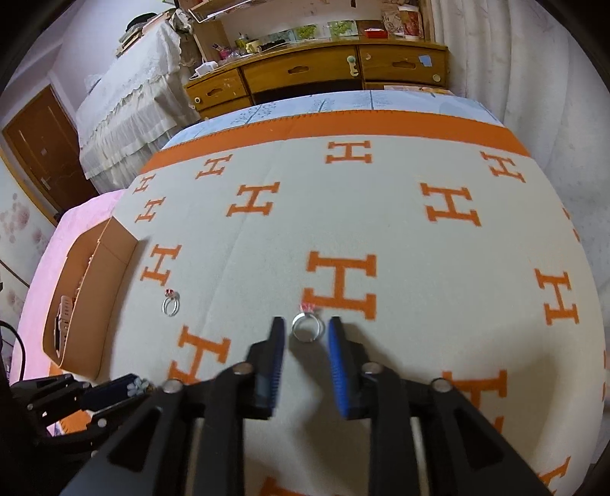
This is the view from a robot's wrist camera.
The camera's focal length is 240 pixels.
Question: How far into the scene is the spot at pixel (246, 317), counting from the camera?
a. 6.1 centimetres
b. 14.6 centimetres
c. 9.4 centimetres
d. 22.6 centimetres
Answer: b.

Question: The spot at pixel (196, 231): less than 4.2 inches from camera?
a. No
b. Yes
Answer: a.

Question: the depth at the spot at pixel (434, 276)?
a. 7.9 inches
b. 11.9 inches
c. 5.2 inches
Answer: c.

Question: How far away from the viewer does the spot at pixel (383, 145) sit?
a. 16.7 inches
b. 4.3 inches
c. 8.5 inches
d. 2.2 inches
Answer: c.

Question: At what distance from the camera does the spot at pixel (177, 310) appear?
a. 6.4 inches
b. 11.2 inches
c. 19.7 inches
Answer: a.

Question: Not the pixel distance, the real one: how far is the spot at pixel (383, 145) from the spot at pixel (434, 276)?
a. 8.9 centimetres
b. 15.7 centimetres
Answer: b.

